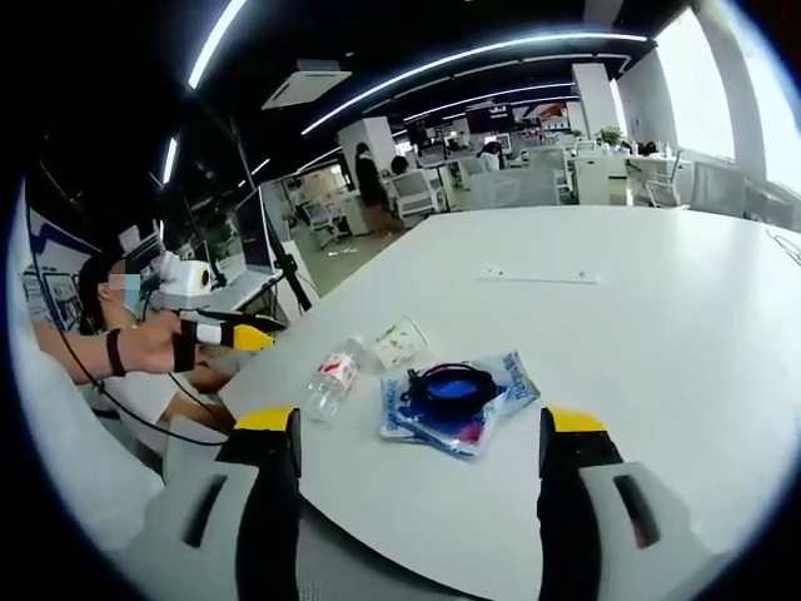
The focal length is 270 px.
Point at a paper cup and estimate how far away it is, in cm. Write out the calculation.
Pixel: (402, 341)
Opposite edges: (378, 358), (418, 329)
Size in pixels = √((418 − 378)² + (358 − 329)²) = 49 px
Physical size ≈ 8.3 cm
Depth = focal length × physical size / size in pixels = 270 × 8.3 / 49 = 45.7 cm
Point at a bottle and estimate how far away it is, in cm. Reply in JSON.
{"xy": [334, 376], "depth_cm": 39.9}
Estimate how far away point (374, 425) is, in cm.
34.9
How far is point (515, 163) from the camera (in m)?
2.928
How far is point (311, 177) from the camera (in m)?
4.952
